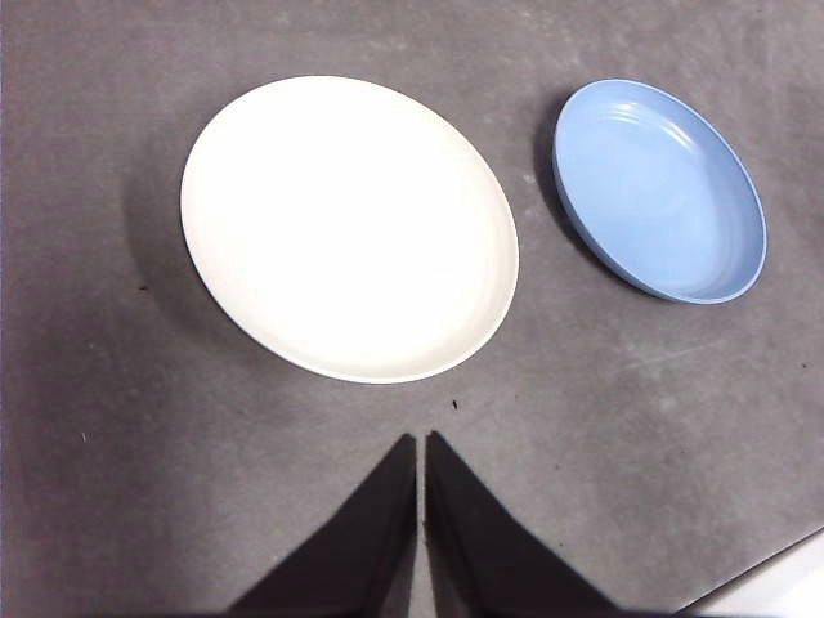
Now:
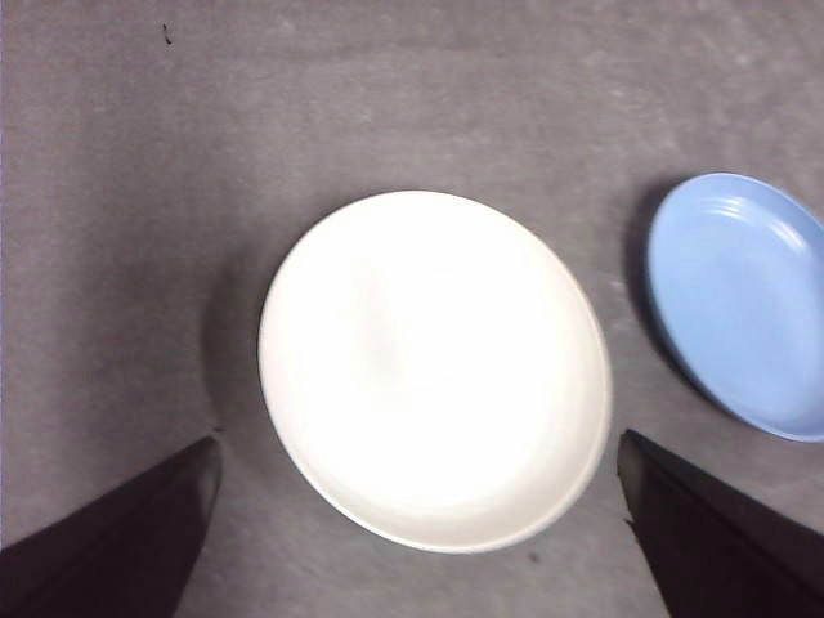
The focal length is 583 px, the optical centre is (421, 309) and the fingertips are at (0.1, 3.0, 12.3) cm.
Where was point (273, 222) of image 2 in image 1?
[192, 107]
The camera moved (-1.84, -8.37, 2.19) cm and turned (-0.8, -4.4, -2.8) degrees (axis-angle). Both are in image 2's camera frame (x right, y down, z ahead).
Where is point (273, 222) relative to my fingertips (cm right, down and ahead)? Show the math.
Match in image 1: (192, 107)
Lens distortion: small
With the camera's turn undone = (192, 107) rotated by (0.8, 4.4, 2.8) degrees = (251, 94)
Parallax in y = 94 - 222 = -128 px
Pixels from centre = 94 - 309 = -215 px
Depth = (focal length * move down - pixels from centre * move ahead) / parallax = (583 * (-8.37) - (-215) * 2.19) / (-128) = (-4879.71 - (-470.85)) / (-128) = -4408.86 / (-128) = 34.4 cm
Right of the camera = (x - centre x) * depth / focal length = (273 - 421) * 34.4 / 583 = -8.7 cm
Down from the camera = (y - centre y) * depth / focal length = (222 - 309) * 34.4 / 583 = -5.1 cm
From the fingertips = (right, down, depth) - fingertips = (-8.7, -5.1, 34.4) - (0.1, 3.0, 12.3) = (-8.8, -8.1, 22.1) cm
Between the fingers? no
